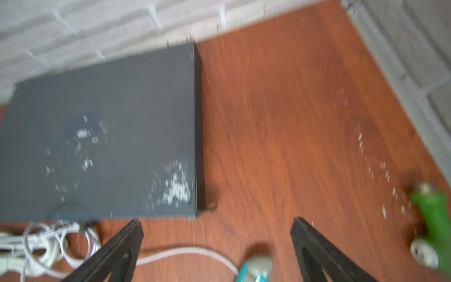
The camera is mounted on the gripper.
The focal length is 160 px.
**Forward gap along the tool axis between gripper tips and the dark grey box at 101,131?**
Estimated 0.193 meters.

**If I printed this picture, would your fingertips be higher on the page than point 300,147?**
No.

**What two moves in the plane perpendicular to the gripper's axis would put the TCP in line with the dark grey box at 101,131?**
Move 0.211 meters left and 0.028 meters down.

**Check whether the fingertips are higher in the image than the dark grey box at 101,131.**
No.

